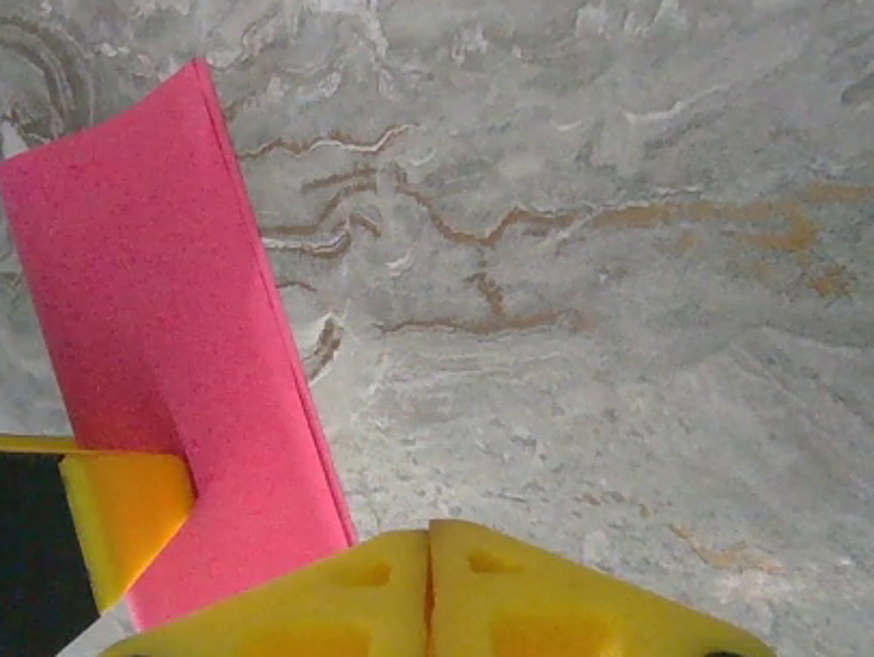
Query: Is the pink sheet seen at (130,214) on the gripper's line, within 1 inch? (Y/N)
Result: N.
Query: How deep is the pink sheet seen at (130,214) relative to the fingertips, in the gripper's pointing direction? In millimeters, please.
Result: Approximately 123 millimeters.
